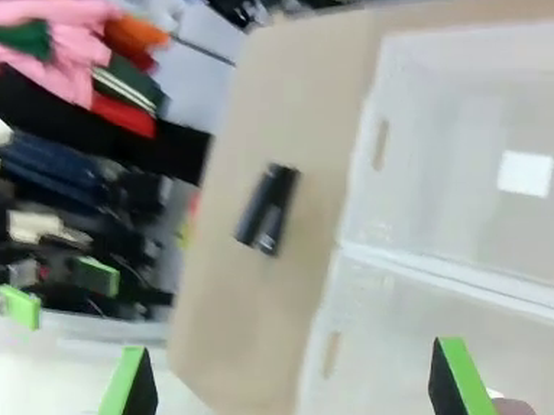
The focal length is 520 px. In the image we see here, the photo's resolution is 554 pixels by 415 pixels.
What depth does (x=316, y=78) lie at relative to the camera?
0.694 m

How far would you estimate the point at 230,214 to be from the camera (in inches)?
31.41

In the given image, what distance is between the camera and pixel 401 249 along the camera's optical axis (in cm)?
51.8

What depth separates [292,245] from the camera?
2.191 ft

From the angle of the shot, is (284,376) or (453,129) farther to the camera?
(284,376)

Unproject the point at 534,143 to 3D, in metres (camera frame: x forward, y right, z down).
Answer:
(0.425, 0.228, -0.056)

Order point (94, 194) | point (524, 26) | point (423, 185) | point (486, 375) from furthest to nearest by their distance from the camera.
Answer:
point (94, 194) > point (423, 185) > point (486, 375) > point (524, 26)

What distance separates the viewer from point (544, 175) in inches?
16.24

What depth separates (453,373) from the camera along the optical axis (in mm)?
116

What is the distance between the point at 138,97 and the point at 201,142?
37.9 centimetres

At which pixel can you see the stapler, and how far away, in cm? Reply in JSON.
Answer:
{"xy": [266, 207], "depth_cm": 66.8}

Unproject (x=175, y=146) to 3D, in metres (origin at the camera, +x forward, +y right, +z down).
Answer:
(1.971, -0.388, -0.232)

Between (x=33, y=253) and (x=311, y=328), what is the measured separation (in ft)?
1.096

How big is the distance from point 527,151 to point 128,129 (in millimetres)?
1577

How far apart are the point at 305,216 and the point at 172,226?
8.443 ft

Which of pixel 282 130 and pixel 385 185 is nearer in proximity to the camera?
pixel 385 185

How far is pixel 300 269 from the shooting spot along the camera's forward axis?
25.56 inches

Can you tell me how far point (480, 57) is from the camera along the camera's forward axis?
448mm
